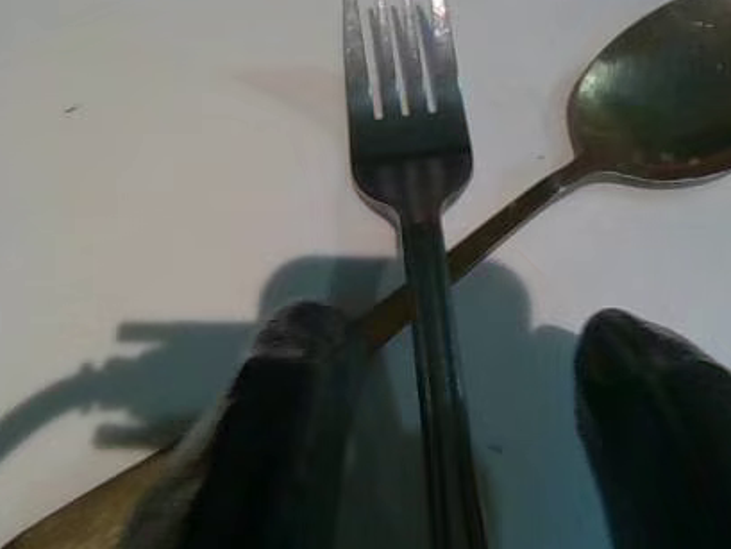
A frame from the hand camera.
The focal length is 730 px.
From the viewpoint of this photo, the point at column 15, row 185 is 16.3 cm away.
The camera depth at the point at column 726, row 249 is 13.2 cm.
Subtracting the depth of the point at column 90, row 354 from that of the point at column 156, row 158 gives 2.7 cm.
From where the picture was taken, the point at column 721, row 135 is about 13.9 cm away.
In camera coordinates, the point at column 495, row 126 has a depth of 15.5 cm.
The camera is separated from the point at column 54, row 299 by 14.3 cm.
From the point at column 156, row 158 to the point at column 90, row 354 it is 4.9 cm.
